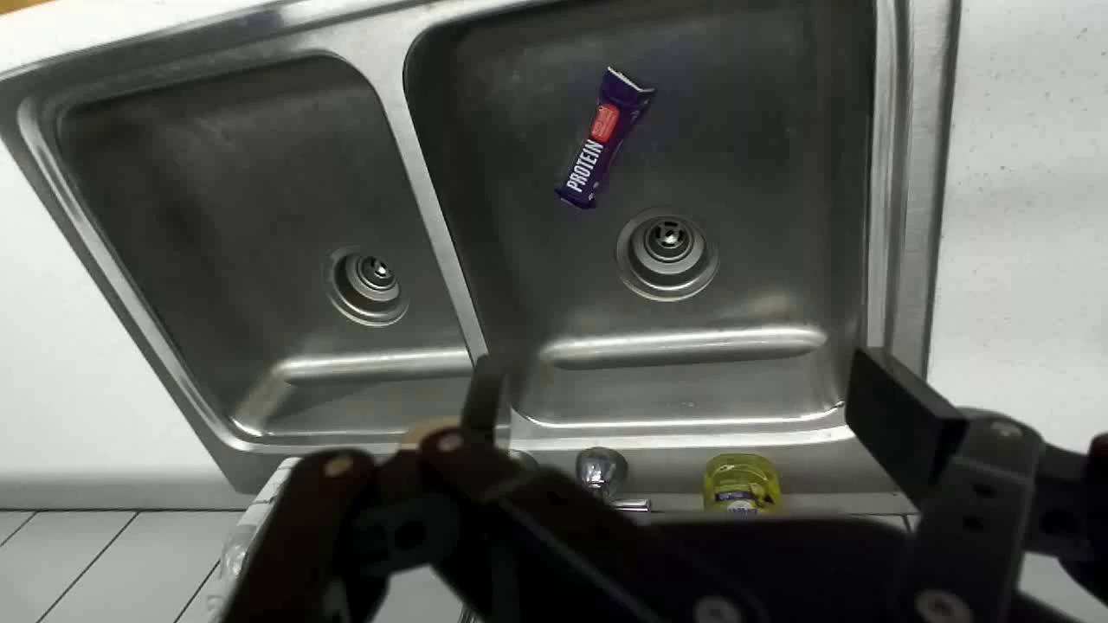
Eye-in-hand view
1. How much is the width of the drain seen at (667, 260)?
approx. 0.107 meters
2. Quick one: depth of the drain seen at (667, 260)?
approx. 0.688 meters
